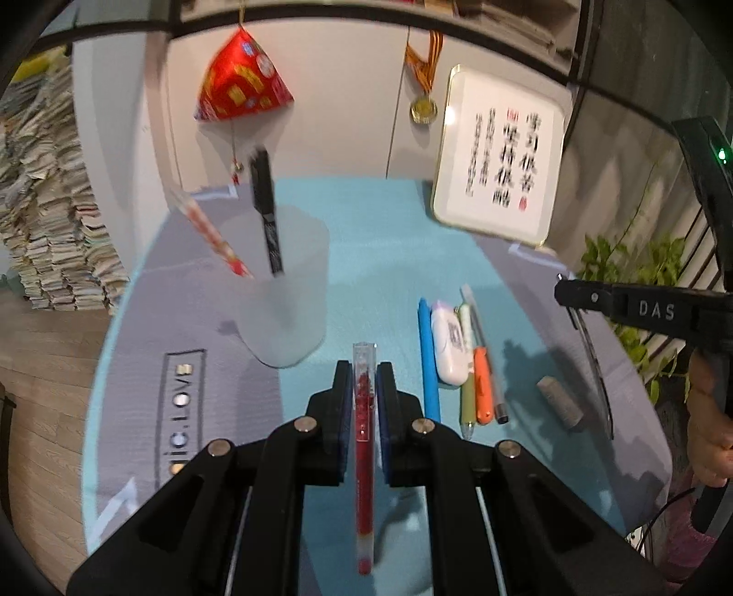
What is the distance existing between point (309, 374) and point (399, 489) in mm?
105

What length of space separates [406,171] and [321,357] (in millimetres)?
579

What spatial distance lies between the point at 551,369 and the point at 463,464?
0.735 ft

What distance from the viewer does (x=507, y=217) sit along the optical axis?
0.354 metres

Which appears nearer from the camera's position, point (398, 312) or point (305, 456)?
point (305, 456)

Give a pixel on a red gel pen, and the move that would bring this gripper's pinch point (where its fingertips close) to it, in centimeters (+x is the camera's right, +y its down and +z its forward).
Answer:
[364, 440], offset (-0.1, 2.1, -3.0)

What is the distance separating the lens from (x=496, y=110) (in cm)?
29.6

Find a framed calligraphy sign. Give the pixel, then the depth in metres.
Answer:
(502, 161), 0.324 metres

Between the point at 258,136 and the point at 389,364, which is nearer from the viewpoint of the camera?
the point at 389,364

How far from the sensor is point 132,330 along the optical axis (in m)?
0.194

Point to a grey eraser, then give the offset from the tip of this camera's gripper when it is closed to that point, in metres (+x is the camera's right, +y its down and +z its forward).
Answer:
(561, 401), offset (0.167, 0.053, 0.057)

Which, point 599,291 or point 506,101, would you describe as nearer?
point 599,291

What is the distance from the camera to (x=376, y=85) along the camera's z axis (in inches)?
18.53

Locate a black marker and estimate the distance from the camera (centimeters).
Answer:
(268, 216), 17.4 centimeters

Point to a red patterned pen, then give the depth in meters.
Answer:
[211,234], 0.133 meters

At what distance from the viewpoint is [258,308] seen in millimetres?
150

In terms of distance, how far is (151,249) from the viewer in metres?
0.271

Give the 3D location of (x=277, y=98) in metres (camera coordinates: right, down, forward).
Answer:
(-0.174, -0.388, 0.421)

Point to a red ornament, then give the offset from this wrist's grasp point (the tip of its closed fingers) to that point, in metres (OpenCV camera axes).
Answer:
(243, 83), offset (-0.202, -0.385, 0.191)

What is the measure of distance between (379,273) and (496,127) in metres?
0.269

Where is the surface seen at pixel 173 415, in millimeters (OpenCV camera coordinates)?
(-142, 84, 156)

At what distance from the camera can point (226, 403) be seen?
0.567ft

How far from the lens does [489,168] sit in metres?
0.330
